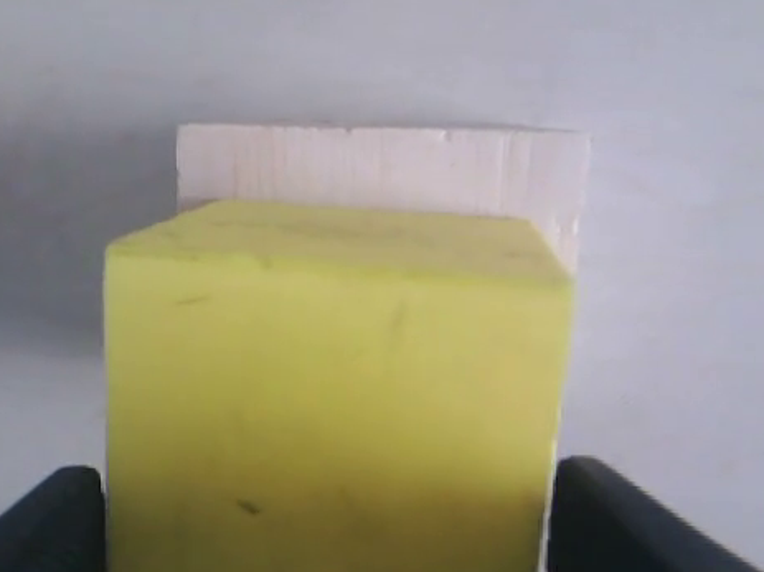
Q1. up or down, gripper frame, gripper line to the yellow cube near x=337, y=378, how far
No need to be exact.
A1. 29 millimetres up

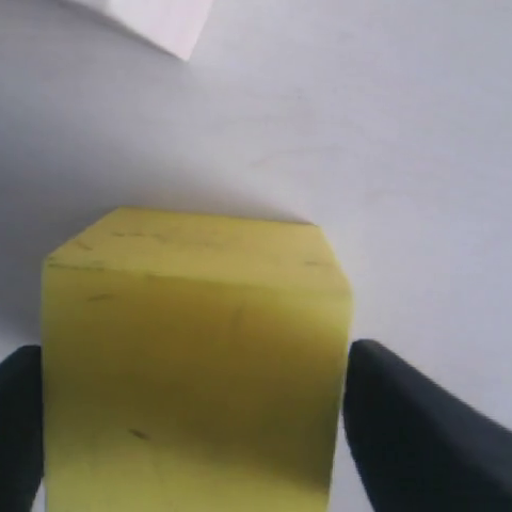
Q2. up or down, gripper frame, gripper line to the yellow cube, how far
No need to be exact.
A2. 20 millimetres up

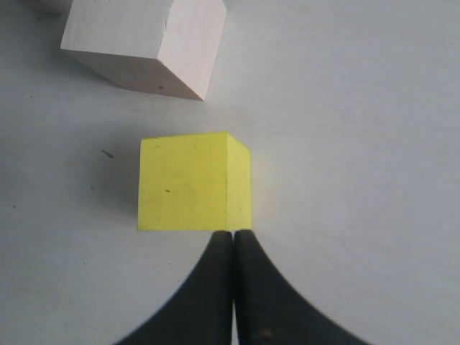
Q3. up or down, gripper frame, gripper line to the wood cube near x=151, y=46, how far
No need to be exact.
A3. 62 millimetres up

